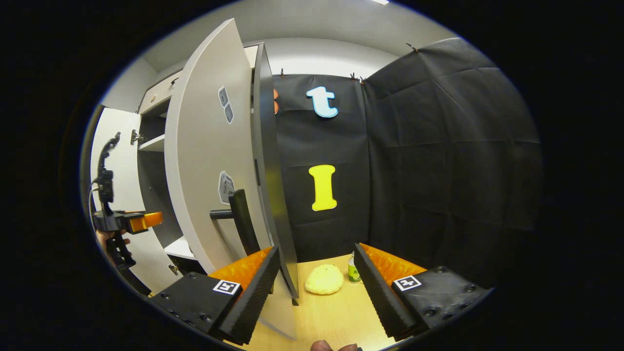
Can you tell me which is farther away, the small bottle at pixel 353,273 or point 283,283?
The small bottle at pixel 353,273
Could you work out the distance between the small bottle at pixel 353,273 and point 353,154?
Around 830 millimeters
Looking at this photo, what's the depth of point 376,160?
Around 1005 millimeters
